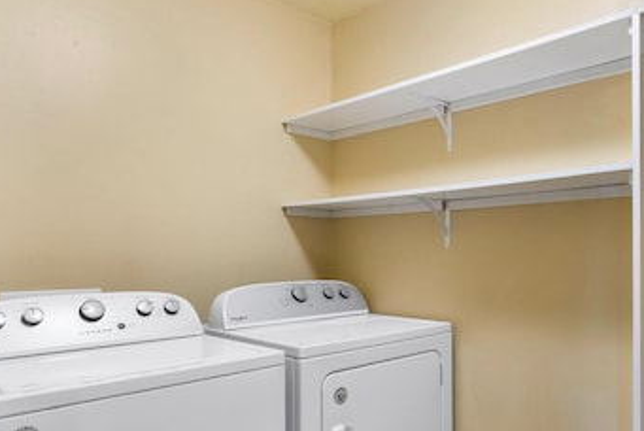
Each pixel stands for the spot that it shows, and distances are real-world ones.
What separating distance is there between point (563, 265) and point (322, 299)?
1098mm

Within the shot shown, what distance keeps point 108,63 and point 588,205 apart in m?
1.90

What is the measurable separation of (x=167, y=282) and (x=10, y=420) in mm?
1116

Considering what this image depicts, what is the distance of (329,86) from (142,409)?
2026 mm

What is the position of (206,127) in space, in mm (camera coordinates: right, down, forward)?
(-470, -368, 2459)

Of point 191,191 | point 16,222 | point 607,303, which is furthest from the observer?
point 191,191

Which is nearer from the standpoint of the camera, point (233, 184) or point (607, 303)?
point (607, 303)

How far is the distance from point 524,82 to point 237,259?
4.85ft

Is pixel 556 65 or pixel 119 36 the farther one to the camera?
pixel 119 36

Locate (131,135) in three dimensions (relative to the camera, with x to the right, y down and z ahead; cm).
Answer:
(-72, -30, 228)

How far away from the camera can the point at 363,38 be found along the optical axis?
272cm

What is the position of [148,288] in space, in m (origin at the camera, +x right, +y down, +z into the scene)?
(-0.67, 0.31, 2.24)

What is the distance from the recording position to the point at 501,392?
1.87 metres

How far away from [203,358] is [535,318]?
3.83 ft

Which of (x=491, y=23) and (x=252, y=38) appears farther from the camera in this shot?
(x=252, y=38)

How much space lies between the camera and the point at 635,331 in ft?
3.85

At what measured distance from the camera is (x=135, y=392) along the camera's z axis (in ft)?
4.32

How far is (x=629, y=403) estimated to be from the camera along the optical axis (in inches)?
57.7

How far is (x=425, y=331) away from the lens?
1.95 metres

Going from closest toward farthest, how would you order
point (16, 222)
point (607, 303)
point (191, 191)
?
point (607, 303) < point (16, 222) < point (191, 191)

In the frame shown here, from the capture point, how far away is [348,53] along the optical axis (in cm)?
281

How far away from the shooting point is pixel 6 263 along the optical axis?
199 centimetres

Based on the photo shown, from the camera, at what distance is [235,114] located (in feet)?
8.33
